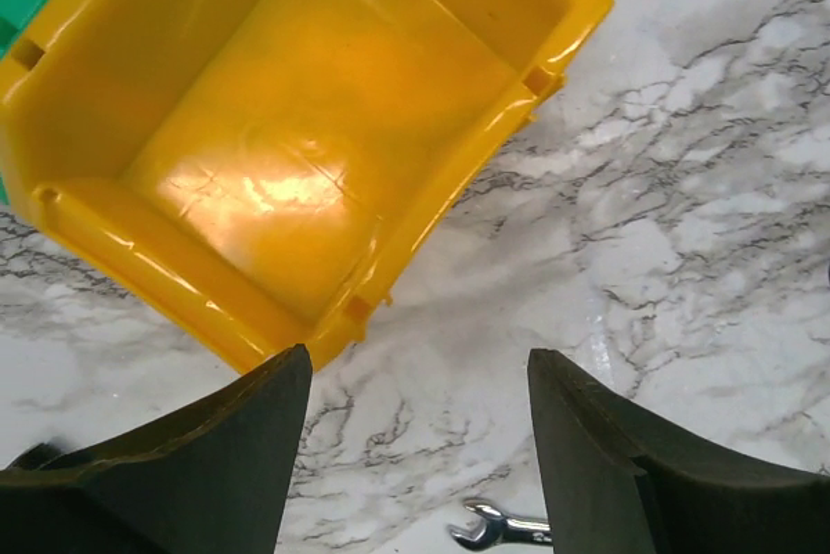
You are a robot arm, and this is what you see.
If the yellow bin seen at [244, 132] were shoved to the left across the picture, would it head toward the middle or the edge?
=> the edge
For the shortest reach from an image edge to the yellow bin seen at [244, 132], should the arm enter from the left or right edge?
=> left
